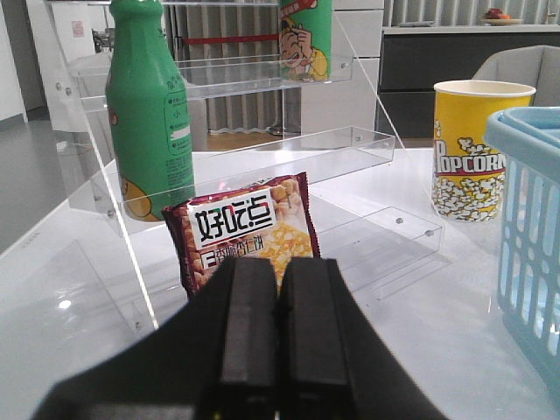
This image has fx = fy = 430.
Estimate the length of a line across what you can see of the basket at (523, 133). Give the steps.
True span ≈ 20.3 cm
Edge pixels: (522, 108), (522, 348)
Apparent span = 348 - 108 = 240 px
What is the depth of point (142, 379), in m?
0.064
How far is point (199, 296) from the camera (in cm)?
9.3
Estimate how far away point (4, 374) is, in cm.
34.8
